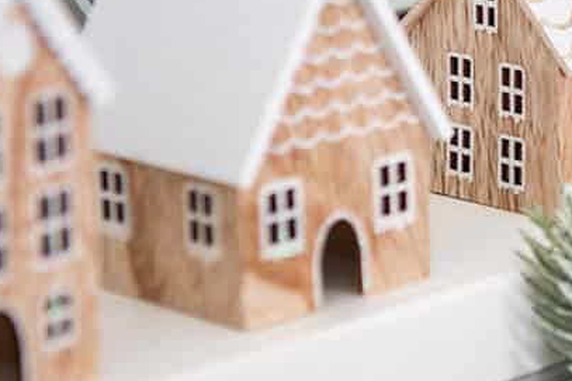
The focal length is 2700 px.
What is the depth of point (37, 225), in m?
0.678
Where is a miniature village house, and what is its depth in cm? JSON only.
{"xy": [257, 125], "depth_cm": 70.6}
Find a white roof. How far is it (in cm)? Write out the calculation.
Position in the image: (219, 45)
Edge pixels: (101, 58), (395, 21)
Span in pixels = √((395 − 101)² + (58 − 21)²) = 296 px
Real span ≈ 8.0 cm
Depth = focal length × real span ÷ span in pixels = 2700 × 8.0 ÷ 296 = 73.0 cm
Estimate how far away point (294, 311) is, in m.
0.727
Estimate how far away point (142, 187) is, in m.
0.738
